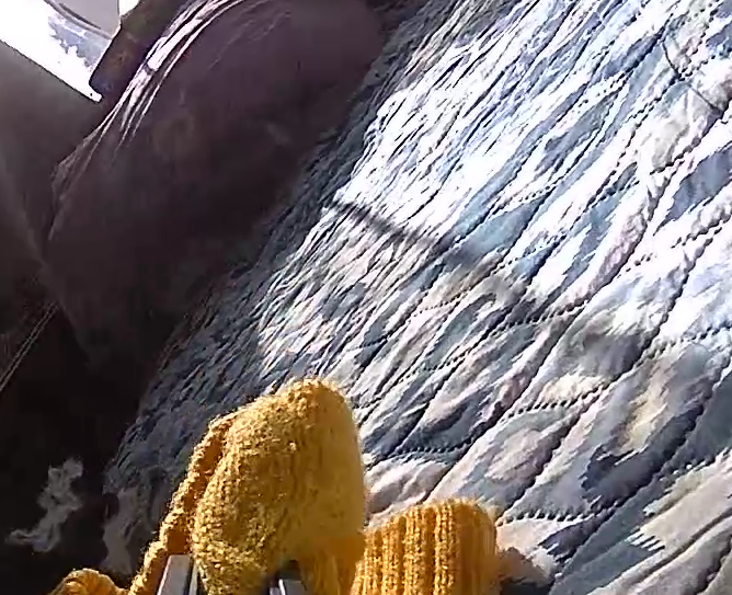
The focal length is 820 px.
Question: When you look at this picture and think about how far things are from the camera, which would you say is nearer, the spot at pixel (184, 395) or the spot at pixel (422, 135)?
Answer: the spot at pixel (422, 135)

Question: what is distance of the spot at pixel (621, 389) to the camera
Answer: 0.219 metres

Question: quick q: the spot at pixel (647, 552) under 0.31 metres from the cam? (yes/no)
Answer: yes

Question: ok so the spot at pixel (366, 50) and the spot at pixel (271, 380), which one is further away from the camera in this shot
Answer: the spot at pixel (366, 50)

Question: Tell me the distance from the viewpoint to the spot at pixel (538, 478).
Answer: 0.227 metres

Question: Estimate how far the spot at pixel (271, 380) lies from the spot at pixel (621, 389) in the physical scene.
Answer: 0.366 metres

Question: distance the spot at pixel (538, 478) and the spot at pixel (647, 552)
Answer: 0.058 metres

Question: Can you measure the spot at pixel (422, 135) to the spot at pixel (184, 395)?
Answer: 0.386 metres

